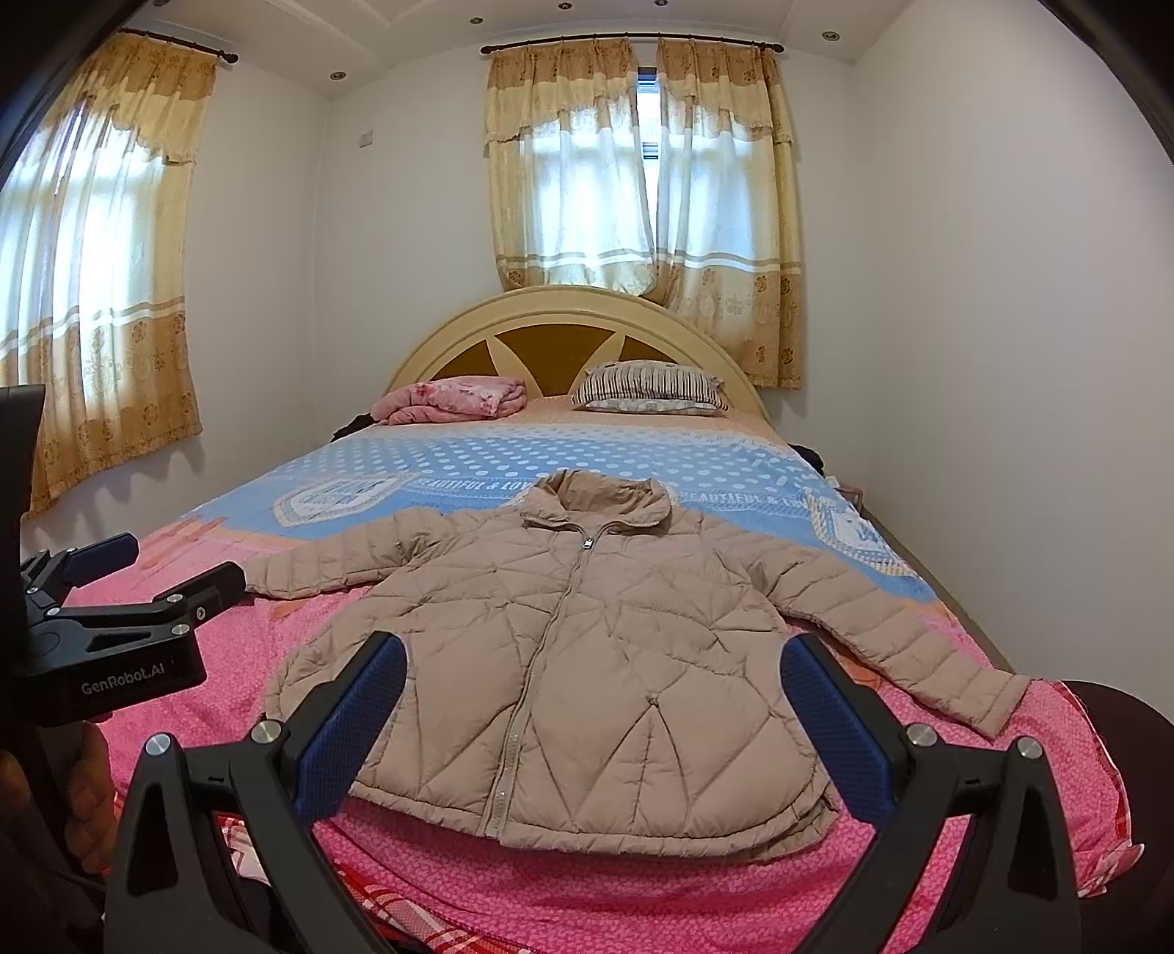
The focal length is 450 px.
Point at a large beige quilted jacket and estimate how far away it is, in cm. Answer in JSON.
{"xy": [593, 634], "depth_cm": 41.0}
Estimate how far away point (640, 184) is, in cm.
166.3
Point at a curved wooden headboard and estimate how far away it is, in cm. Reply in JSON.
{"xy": [540, 336], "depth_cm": 197.9}
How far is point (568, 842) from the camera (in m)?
0.228
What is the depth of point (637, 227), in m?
1.753
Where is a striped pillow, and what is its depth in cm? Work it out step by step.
Position in the image: (650, 385)
Edges: (578, 385), (720, 388)
Size in the image = sqrt((720 - 578)^2 + (388 - 385)^2) = 142 px
Real size: about 57.3 cm
Depth = focal length * real size / size in the image = 450 * 57.3 / 142 = 181.6 cm
